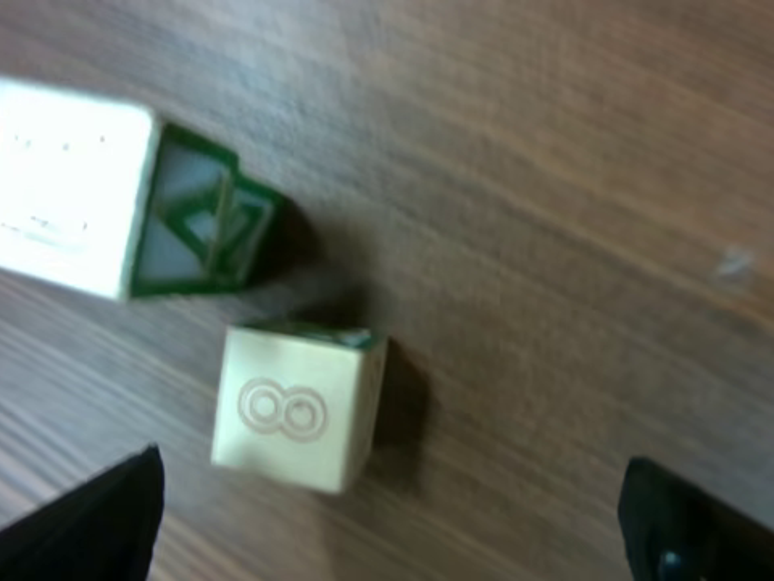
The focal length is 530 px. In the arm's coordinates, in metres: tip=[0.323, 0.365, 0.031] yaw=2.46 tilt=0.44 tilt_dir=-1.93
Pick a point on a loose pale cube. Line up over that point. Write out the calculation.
Loose pale cube: pixel (297, 402)
Going straight down, the gripper lands at: (415, 422)
Offset right in the image ≈ -0.020 m
Offset up in the image ≈ 0.012 m
Image right, in the arm's axes = (cos(yaw), sin(yaw)) = (cos(2.46), sin(2.46)) = (-0.777, 0.630)
Image up, in the arm's axes = (-sin(yaw), cos(yaw)) = (-0.630, -0.777)
Move = offset right × image right + offset up × image up = -0.020 × (-0.777, 0.630) + 0.012 × (-0.630, -0.777) = (0.008, -0.022) m
Goal = tip + move = (0.323, 0.365) + (0.008, -0.022) = (0.331, 0.343) m
Length of the move = √(0.008² + (-0.022)²) = 0.023 m
Already lined up (within 0.02 m)? 0.023 ≥ 0.02, so no
